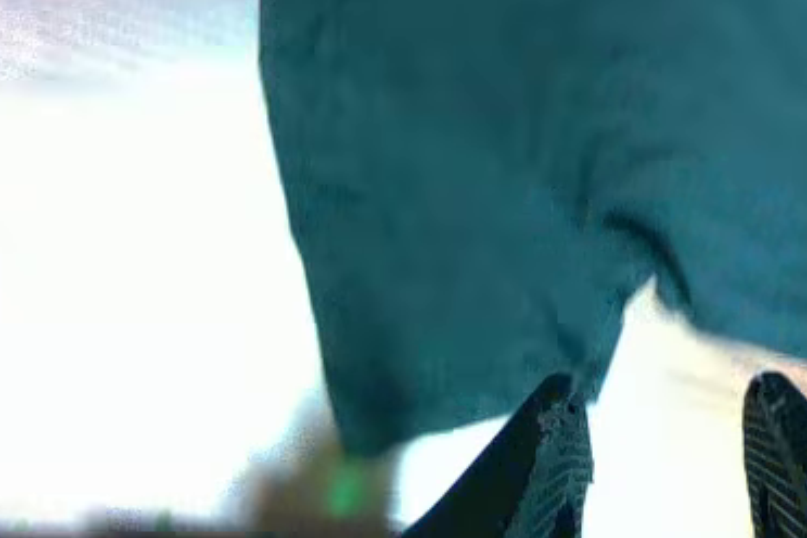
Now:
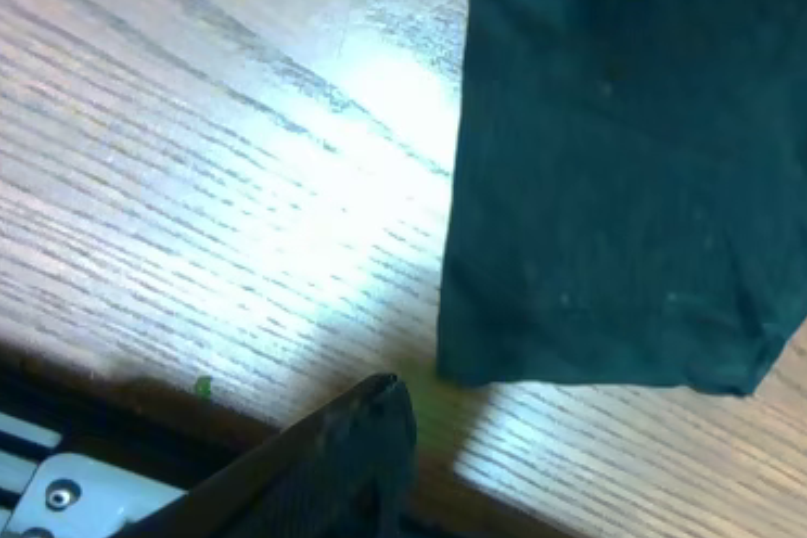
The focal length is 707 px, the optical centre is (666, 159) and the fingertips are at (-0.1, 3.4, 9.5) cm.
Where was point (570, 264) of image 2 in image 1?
[424, 351]
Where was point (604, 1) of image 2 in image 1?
[384, 157]
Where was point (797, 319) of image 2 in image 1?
[612, 339]
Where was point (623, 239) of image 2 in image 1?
[457, 320]
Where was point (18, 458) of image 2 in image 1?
out of view
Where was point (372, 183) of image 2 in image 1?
[250, 340]
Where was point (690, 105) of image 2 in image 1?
[476, 211]
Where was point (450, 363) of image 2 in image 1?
[353, 446]
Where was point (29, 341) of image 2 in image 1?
[15, 525]
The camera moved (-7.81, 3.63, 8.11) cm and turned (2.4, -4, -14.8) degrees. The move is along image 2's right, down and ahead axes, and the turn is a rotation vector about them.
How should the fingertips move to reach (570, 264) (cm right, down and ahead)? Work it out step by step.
In image 1: (424, 351)
Lens distortion: small
With the camera's turn undone = (424, 351) rotated by (-2.4, 4, 14.8) degrees = (431, 317)
Disparity in x = 431 − 570 = -139 px
Pixels from centre = 431 − 666 = -235 px
Depth = (focal length × move right − pixels from centre × move ahead) ÷ disparity = (707 × (-7.81) − (-235) × 8.11) ÷ (-139) = (-5521.67 − (-1905.85)) ÷ (-139) = -3615.82 ÷ (-139) = 26.0 cm
Right of the camera = (x − centre x) × depth ÷ focal length = (570 − 666) × 26.0 ÷ 707 = -3.5 cm
Down from the camera = (y − centre y) × depth ÷ focal length = (264 − 159) × 26.0 ÷ 707 = 3.9 cm
Offset = (right, down, depth) − fingertips = (-3.5, 3.9, 26.0) − (-0.1, 3.4, 9.5) = (-3.4, 0.5, 16.5) cm
If I closed now, would that point be between the fingertips? no
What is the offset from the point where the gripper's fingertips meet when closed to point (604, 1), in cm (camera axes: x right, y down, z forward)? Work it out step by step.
In image 1: (384, 157)
Lens distortion: small
With the camera's turn undone = (384, 157) rotated by (-2.4, 4, 14.8) degrees = (445, 122)
Disparity in x = 445 − 604 = -159 px
Pixels from centre = 445 − 666 = -221 px
Depth = (focal length × move right − pixels from centre × move ahead) ÷ disparity = (707 × (-7.81) − (-221) × 8.11) ÷ (-159) = (-5521.67 − (-1792.31)) ÷ (-159) = -3729.36 ÷ (-159) = 23.5 cm
Right of the camera = (x − centre x) × depth ÷ focal length = (604 − 666) × 23.5 ÷ 707 = -2.1 cm
Down from the camera = (y − centre y) × depth ÷ focal length = (1 − 159) × 23.5 ÷ 707 = -5.3 cm
Offset = (right, down, depth) − fingertips = (-2.1, -5.3, 23.5) − (-0.1, 3.4, 9.5) = (-2.0, -8.7, 14.0) cm
If I closed now, would that point be between the fingertips? no
